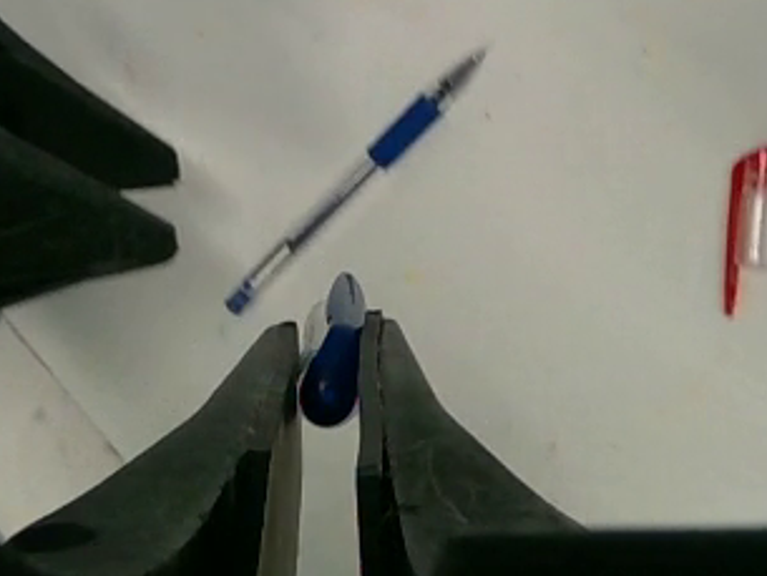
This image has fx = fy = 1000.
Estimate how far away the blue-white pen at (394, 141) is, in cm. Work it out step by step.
Actual size: about 13.8 cm
Edge pixels: (228, 308), (486, 50)
Size in the image = sqrt((486 - 228)^2 + (308 - 50)^2) = 365 px
Distance from the camera = focal length * actual size / size in the image = 1000 * 13.8 / 365 = 37.8 cm
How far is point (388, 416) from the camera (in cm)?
10.3
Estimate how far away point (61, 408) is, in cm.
43.2
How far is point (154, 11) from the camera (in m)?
0.419
